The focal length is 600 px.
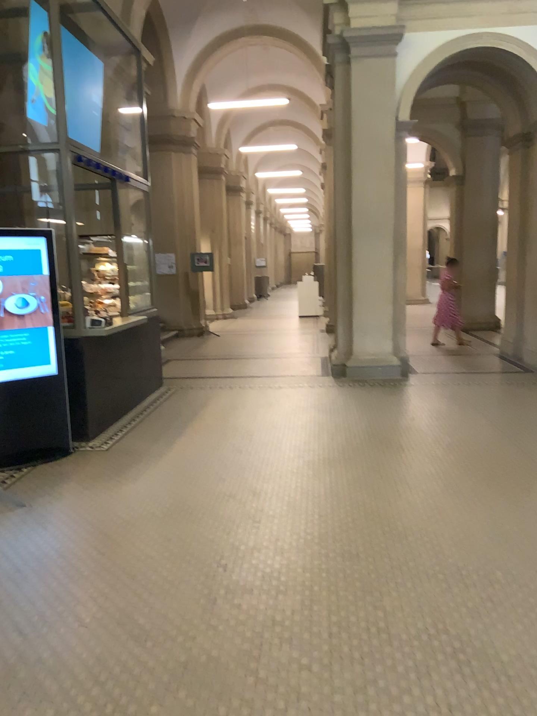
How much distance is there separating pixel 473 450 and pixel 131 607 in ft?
9.67

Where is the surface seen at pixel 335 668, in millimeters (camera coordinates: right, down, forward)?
(244, 1153, 2201)

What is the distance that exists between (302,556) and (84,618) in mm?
1084

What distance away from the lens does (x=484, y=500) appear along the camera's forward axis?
3.68 metres

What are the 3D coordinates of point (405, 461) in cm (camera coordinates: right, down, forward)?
(101, 78, 442)

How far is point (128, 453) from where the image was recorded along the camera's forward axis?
4840 mm

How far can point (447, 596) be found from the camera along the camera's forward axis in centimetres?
266

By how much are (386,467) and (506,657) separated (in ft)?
6.91

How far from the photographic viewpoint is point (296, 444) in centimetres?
491

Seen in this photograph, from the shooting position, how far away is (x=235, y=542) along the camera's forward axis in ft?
10.6

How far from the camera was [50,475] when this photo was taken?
173 inches

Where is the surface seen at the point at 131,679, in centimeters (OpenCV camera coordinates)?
(-51, 118, 218)

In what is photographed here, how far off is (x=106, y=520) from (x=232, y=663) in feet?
5.12

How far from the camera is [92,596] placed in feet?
9.00

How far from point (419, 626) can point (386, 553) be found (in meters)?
0.62

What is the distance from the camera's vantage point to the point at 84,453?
490 cm

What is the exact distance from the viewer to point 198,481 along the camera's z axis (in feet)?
13.7
